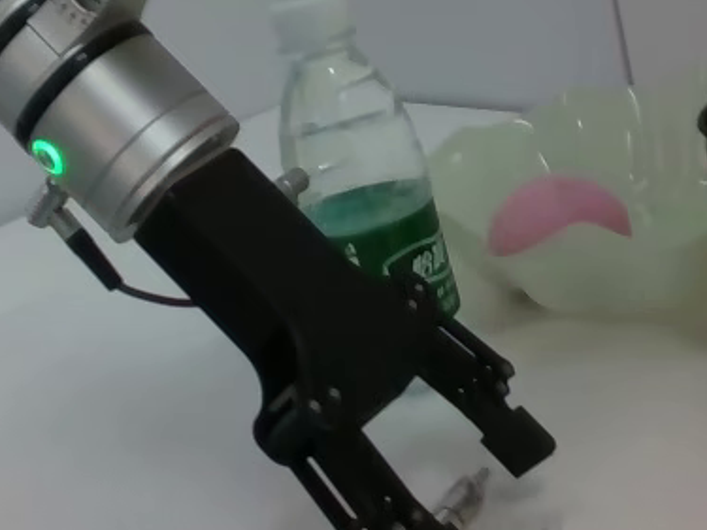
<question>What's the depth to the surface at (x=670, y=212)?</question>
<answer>~58.9 cm.</answer>
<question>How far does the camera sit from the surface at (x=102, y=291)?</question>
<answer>~72.2 cm.</answer>
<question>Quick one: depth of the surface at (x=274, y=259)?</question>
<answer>~34.6 cm.</answer>
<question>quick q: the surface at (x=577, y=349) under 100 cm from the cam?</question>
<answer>Yes.</answer>
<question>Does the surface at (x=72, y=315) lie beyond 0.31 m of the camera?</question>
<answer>Yes.</answer>
